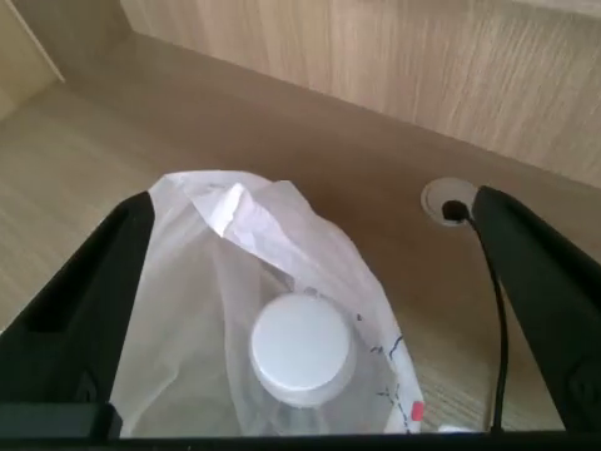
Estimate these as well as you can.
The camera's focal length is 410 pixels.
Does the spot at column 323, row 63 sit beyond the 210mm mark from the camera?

Yes.

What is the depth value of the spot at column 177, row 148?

Roughly 505mm.

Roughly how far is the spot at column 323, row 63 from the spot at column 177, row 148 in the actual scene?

Roughly 206mm.

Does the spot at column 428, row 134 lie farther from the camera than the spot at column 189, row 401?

Yes.

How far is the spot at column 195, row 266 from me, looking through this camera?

Roughly 367mm.

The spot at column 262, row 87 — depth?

Roughly 560mm.

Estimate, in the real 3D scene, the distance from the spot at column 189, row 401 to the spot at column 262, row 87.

Roughly 412mm.

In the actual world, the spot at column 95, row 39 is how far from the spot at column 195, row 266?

Roughly 442mm.

